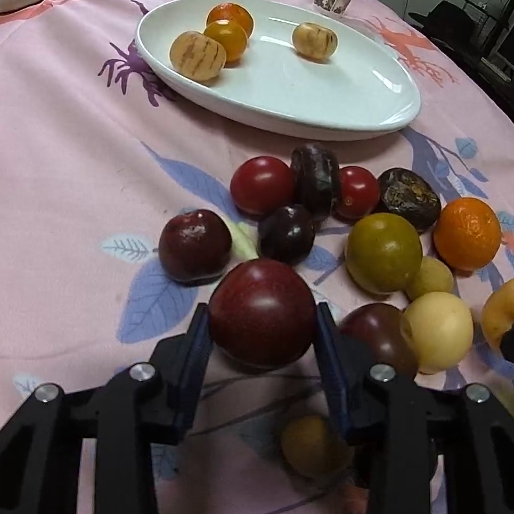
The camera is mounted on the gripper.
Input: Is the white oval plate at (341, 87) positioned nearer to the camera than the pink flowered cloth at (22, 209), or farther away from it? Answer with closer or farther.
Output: farther
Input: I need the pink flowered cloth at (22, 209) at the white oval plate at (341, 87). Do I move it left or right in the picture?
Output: right
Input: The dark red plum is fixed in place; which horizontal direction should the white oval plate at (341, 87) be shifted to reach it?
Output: left
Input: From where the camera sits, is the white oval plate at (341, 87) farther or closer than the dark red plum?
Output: farther
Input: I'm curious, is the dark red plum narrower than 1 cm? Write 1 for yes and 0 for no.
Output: 0
